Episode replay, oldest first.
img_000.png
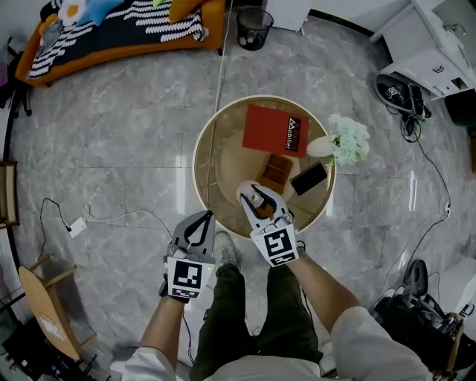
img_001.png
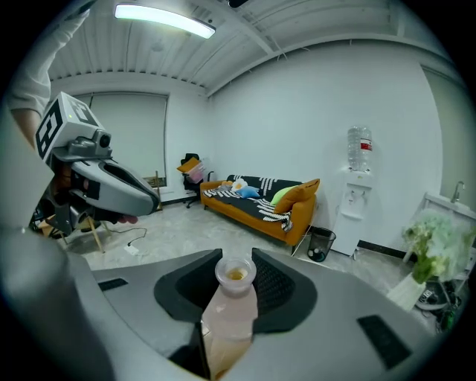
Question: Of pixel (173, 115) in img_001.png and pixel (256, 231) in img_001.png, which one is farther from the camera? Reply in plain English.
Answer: For pixel (256, 231) in img_001.png versus pixel (173, 115) in img_001.png, the deeper object is pixel (173, 115) in img_001.png.

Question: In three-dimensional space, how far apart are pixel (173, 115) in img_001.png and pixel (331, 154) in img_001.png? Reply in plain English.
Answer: The distance from pixel (173, 115) in img_001.png to pixel (331, 154) in img_001.png is 2.98 m.

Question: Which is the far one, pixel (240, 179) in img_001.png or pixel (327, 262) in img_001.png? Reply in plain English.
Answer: Between pixel (240, 179) in img_001.png and pixel (327, 262) in img_001.png, the one lying at greater depth is pixel (240, 179) in img_001.png.

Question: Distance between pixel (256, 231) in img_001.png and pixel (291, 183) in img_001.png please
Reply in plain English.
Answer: Pixel (291, 183) in img_001.png lies at a distance from pixel (256, 231) in img_001.png of about 0.80 m.

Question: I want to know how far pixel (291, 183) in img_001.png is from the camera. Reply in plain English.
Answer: Relative to the camera, pixel (291, 183) in img_001.png sits at a depth of 1.45 m.

